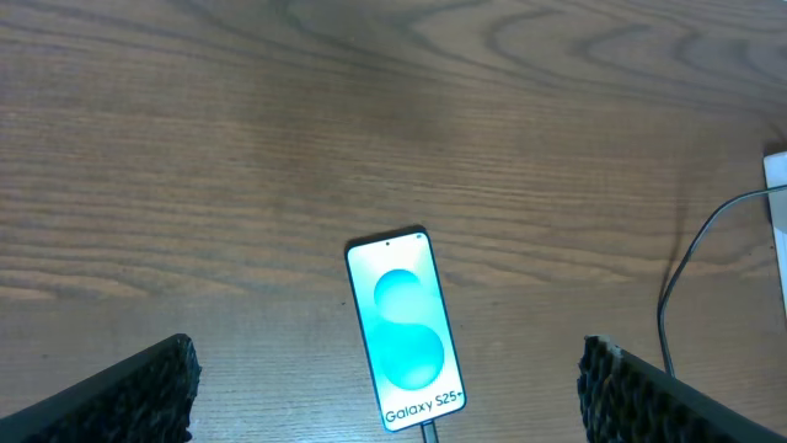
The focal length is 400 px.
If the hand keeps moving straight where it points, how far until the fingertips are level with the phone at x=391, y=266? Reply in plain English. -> In the pointing direction, the distance still to close between the jaws and the phone at x=391, y=266 is 21.8 centimetres.
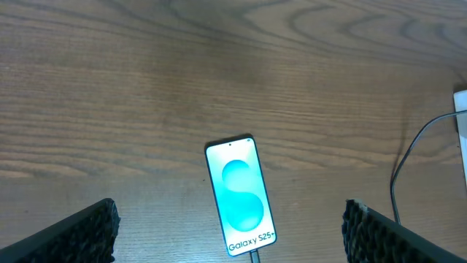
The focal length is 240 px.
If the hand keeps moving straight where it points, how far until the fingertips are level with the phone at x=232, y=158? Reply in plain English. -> In the pointing direction, the distance still to close between the jaws and the phone at x=232, y=158 is 21.7 centimetres.
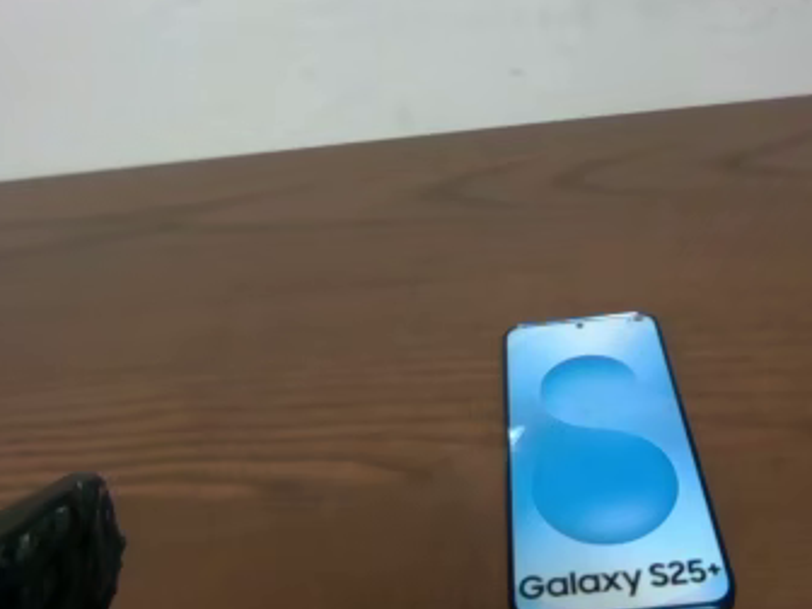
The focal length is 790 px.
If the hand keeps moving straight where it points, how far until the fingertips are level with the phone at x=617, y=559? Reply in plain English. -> In the pointing direction, the distance still to close between the jaws and the phone at x=617, y=559 is 12.4 centimetres.
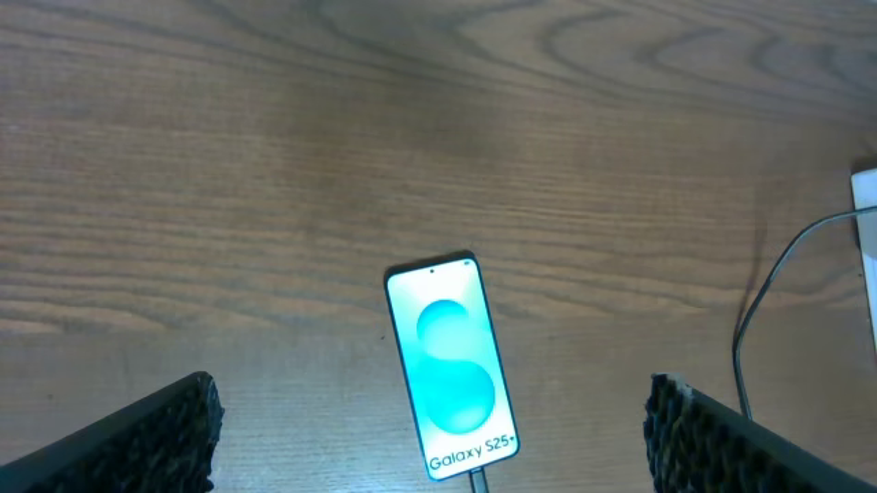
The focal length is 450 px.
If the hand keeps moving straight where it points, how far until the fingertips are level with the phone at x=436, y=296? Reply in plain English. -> In the pointing direction, the distance still to close between the jaws and the phone at x=436, y=296 is 21.8 centimetres.
